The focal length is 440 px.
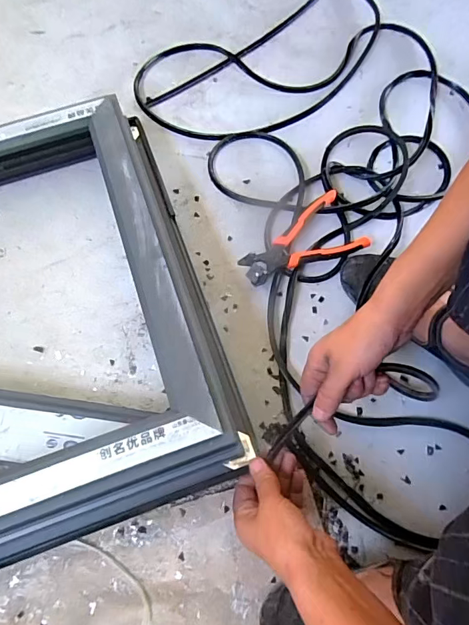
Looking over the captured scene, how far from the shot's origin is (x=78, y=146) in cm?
62.8

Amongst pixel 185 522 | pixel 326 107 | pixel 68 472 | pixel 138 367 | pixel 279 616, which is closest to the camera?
pixel 68 472

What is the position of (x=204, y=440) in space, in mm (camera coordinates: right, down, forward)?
(-27, 115, 394)

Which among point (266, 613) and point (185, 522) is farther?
point (185, 522)

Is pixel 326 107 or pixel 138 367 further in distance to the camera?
pixel 326 107

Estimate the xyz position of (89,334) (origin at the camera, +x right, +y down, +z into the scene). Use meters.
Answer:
(-0.189, 0.028, 0.572)

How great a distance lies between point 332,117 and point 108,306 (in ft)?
1.467

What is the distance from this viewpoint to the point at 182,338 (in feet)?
1.436

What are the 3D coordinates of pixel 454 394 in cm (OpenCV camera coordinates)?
(27.2, 10.1, 54.2)

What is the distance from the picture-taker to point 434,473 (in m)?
0.515

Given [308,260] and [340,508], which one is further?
[308,260]

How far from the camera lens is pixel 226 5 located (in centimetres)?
78.1

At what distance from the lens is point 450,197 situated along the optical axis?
0.369 metres

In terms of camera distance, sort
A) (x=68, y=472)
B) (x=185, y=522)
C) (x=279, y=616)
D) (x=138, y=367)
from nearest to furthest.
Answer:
(x=68, y=472) < (x=279, y=616) < (x=185, y=522) < (x=138, y=367)

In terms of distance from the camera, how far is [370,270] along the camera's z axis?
22.19 inches

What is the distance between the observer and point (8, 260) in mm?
606

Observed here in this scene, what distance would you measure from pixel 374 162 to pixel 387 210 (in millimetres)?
85

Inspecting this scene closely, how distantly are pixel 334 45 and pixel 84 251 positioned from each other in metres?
0.536

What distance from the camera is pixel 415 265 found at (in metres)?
0.374

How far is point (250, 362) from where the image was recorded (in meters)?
0.560

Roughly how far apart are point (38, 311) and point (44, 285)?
3.8 cm

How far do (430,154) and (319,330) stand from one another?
1.080 ft

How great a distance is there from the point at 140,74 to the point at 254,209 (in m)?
0.308
